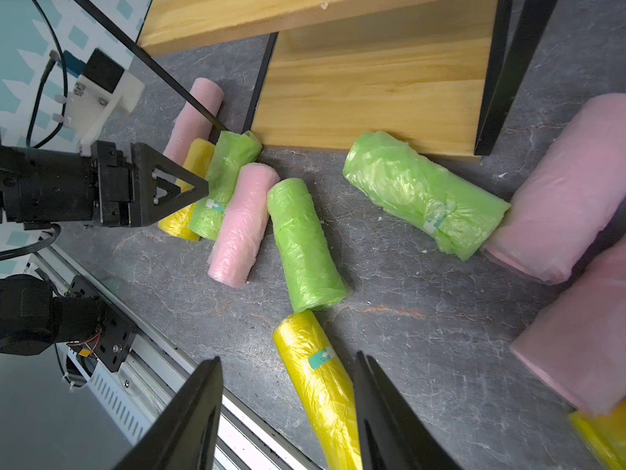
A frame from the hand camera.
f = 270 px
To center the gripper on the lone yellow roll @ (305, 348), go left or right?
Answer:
right
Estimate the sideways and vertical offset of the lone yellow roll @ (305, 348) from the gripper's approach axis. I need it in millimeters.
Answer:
18 mm to the right; 115 mm down
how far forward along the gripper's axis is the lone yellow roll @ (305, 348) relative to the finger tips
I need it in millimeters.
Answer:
approx. 112 mm
